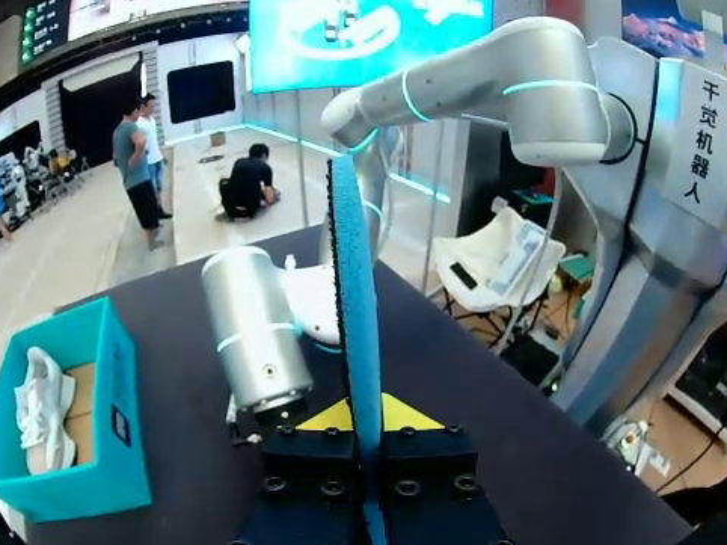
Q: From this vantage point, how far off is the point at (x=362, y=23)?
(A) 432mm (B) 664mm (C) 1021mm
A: (C) 1021mm
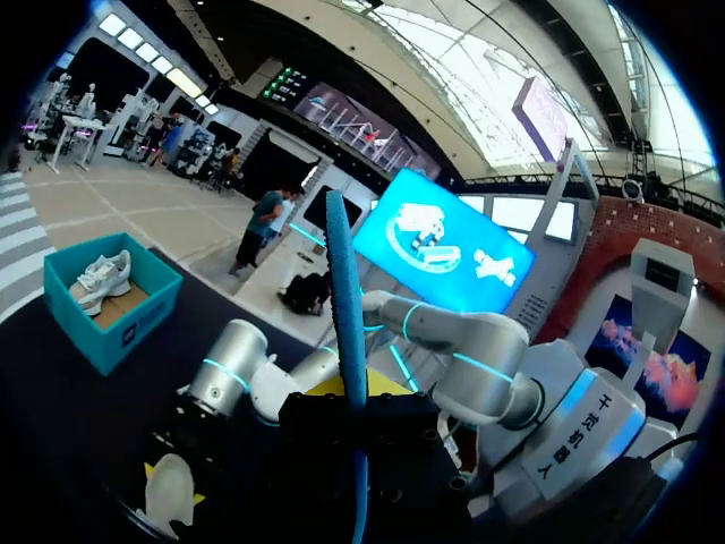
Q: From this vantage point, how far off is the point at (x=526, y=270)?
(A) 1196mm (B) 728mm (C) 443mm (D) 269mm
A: (A) 1196mm
